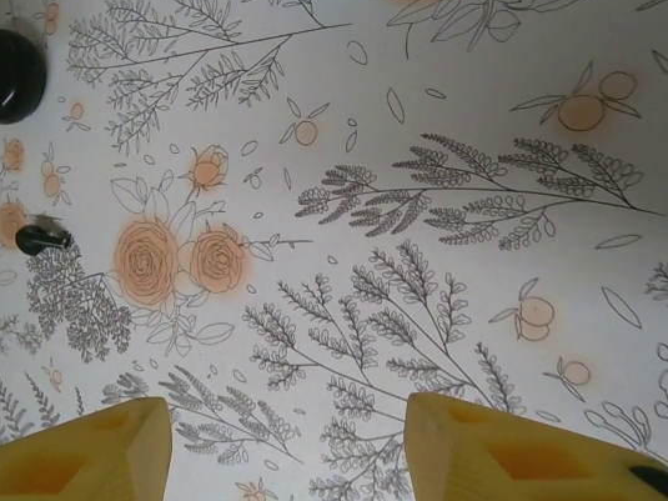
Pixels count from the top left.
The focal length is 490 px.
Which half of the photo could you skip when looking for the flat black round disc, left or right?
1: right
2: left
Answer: 1: right
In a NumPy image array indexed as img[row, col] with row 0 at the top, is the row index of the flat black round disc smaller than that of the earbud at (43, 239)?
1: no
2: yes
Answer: 2: yes
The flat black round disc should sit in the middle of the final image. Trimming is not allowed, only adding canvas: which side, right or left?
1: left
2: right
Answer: 1: left
